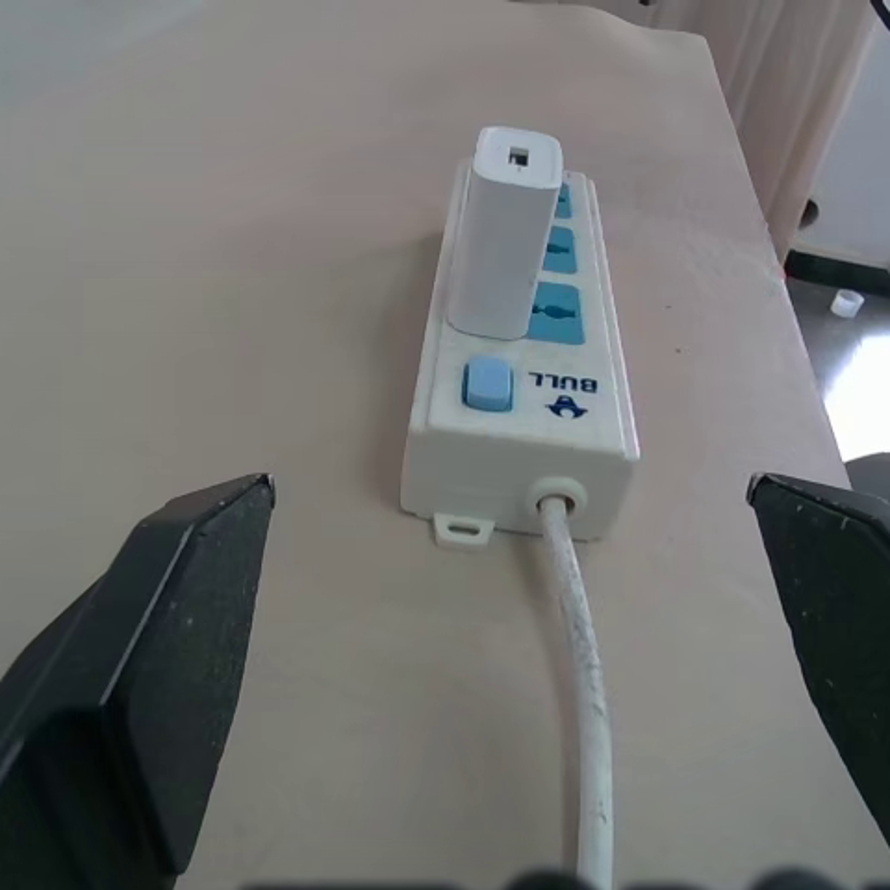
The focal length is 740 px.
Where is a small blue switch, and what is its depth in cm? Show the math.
Pixel: (486, 375)
Endpoints: (464, 383), (510, 383)
Size in the image = 510 - 464 = 46 px
True size: about 1.2 cm
Depth = focal length * true size / size in the image = 740 * 1.2 / 46 = 19.3 cm
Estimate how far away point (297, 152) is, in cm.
37.1
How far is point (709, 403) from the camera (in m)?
0.257
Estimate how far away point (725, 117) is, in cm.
48.1
